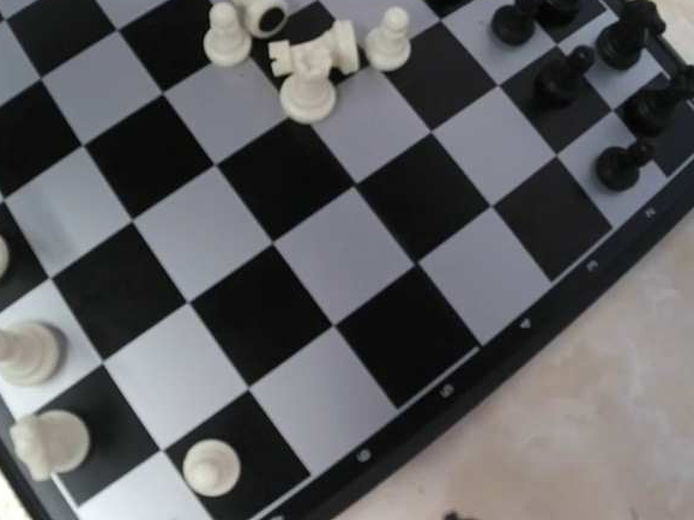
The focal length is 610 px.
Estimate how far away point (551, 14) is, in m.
0.21
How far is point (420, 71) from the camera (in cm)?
20.5
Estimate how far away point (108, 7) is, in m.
0.21
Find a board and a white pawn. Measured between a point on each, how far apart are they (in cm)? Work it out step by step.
Board: at (306, 297), depth ≈ 18.4 cm
White pawn: at (386, 46), depth ≈ 19.6 cm
Offset in the image plane ≈ 8.5 cm
Depth offset = 19.6 - 18.4 = 1.2 cm
Straight-line distance = sqrt(offset in the image plane^2 + depth offset^2) = sqrt(8.5^2 + 1.2^2) = 8.6 cm
